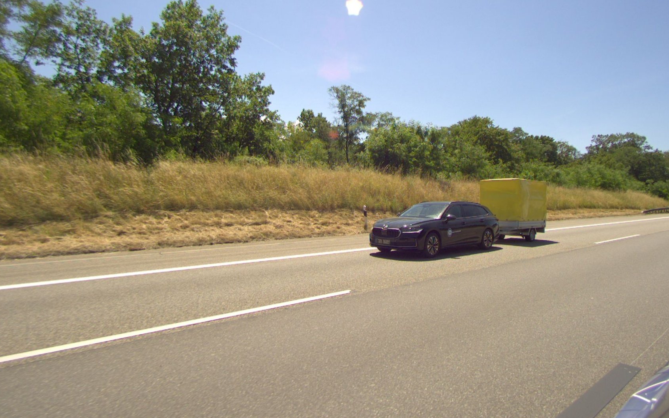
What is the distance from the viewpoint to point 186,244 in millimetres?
12234

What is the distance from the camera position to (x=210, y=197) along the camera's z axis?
49.5 feet

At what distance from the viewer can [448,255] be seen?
10.2 meters

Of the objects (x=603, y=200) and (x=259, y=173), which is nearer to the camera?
(x=259, y=173)

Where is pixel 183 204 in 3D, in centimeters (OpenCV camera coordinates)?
(-554, -16, 1434)

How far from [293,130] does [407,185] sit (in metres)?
17.8

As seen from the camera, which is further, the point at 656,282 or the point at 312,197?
the point at 312,197

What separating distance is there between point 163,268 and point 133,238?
12.2 feet

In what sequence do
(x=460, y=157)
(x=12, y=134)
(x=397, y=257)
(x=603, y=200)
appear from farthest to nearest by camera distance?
(x=603, y=200)
(x=460, y=157)
(x=12, y=134)
(x=397, y=257)

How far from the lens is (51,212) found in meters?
11.7

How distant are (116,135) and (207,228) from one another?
571cm

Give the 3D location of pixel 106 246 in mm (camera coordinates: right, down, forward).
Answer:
(-6368, 1015, 10899)

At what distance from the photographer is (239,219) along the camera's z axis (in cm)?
1465

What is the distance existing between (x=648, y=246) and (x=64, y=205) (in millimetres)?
18220

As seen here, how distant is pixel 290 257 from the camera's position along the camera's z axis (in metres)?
9.90

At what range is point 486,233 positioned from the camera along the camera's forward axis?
1188 centimetres

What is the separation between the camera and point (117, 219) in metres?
12.4

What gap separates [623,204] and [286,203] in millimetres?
47625

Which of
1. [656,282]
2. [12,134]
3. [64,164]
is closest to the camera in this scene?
[656,282]

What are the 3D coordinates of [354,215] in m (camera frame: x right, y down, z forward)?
(0.95, 0.31, 18.66)

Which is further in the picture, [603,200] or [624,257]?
[603,200]

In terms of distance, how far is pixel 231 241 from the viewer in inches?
519

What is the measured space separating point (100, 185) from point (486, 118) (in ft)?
145
